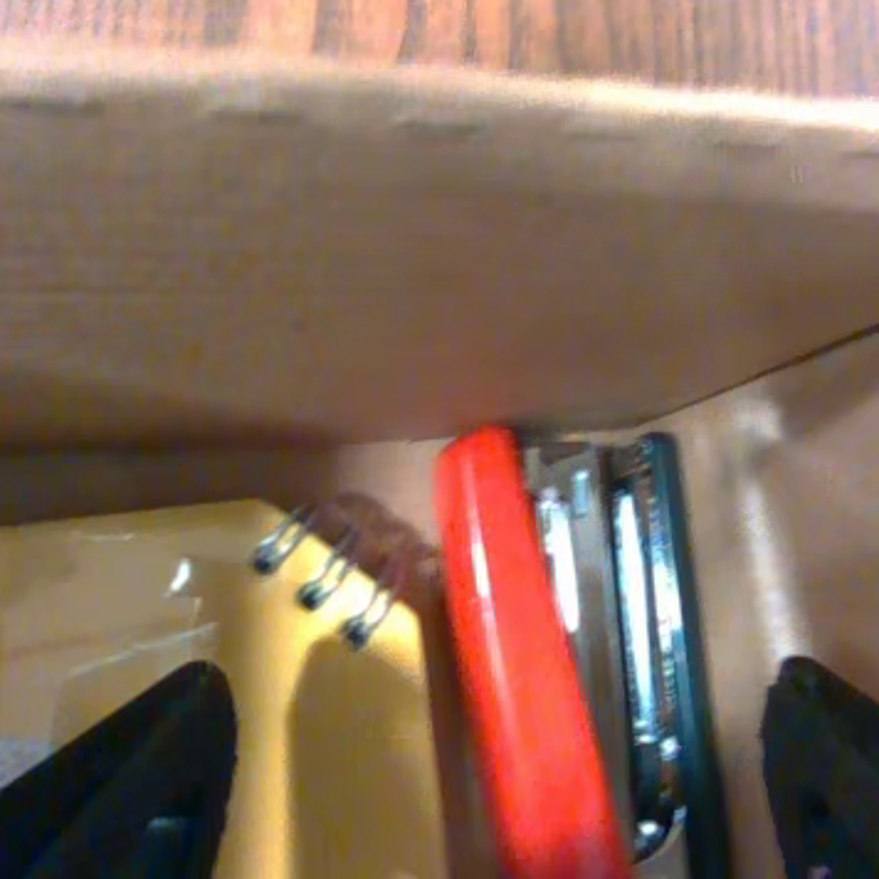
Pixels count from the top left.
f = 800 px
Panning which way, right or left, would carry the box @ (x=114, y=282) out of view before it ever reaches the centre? right
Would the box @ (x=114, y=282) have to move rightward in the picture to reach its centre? yes
